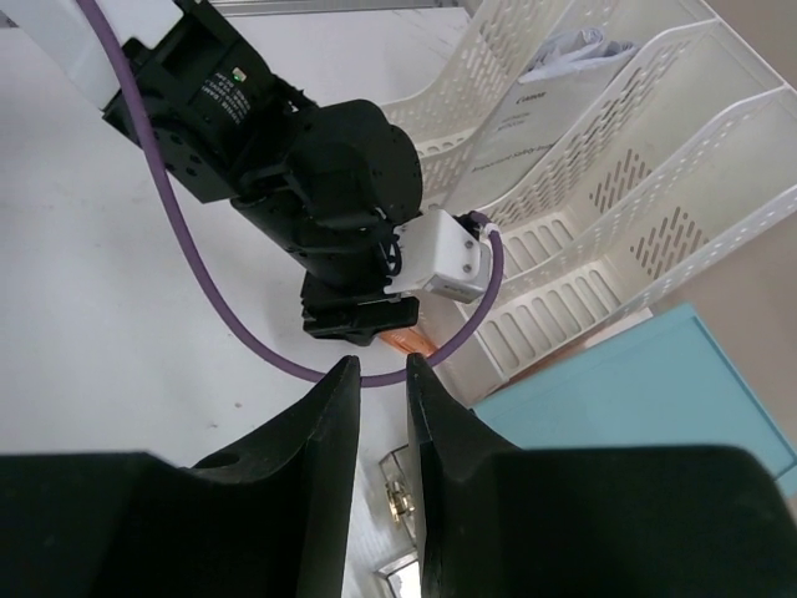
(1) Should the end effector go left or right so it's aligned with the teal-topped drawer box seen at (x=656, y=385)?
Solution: right
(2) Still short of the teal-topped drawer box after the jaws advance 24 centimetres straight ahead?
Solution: no
